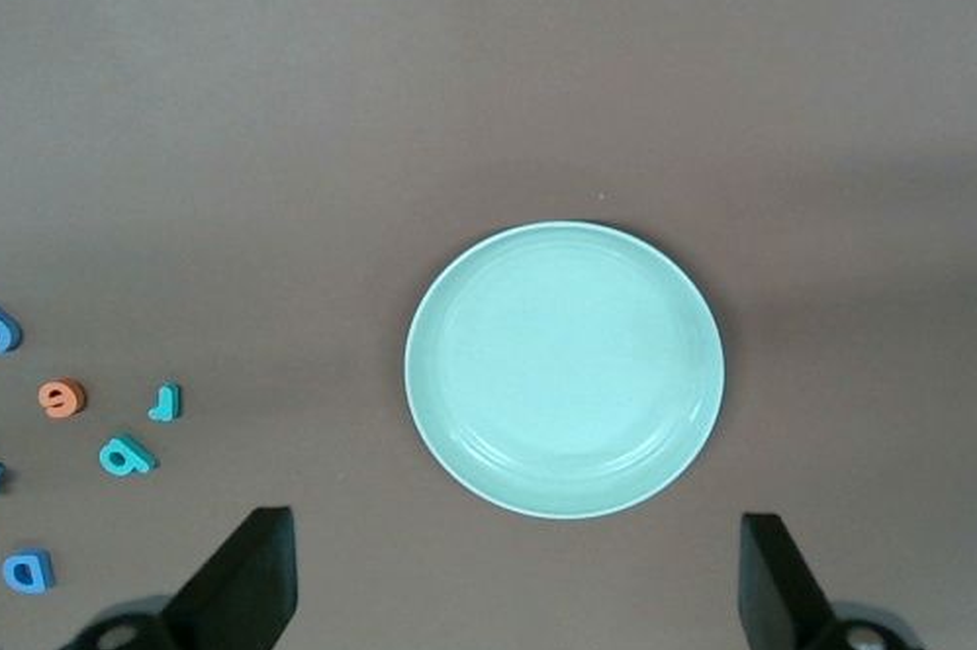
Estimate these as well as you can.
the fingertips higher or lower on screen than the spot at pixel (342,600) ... higher
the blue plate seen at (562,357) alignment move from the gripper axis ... right 0.6 cm, down 4.5 cm
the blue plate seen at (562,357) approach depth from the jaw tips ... 32.4 cm
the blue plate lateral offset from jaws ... right 0.6 cm
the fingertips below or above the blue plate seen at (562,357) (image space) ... below
